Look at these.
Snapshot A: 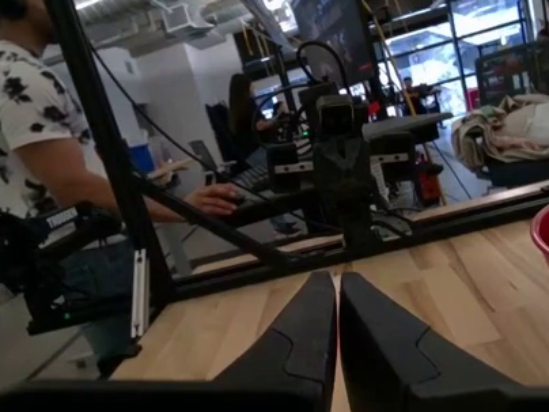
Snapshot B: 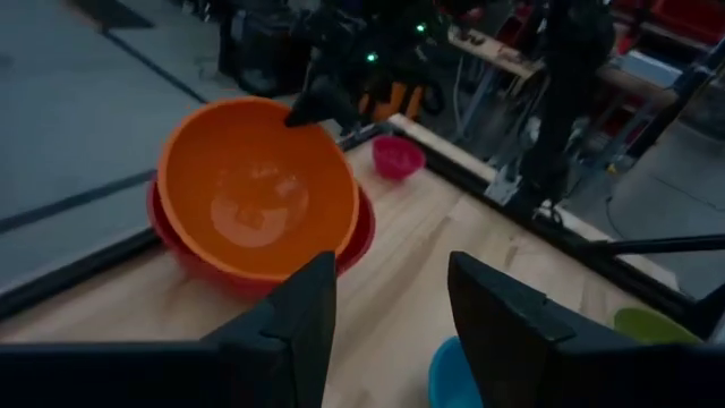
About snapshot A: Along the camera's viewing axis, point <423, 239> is 2.3 ft out.
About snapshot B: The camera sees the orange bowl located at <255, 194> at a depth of 1.5 ft.
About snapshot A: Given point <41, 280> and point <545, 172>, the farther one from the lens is point <545, 172>.
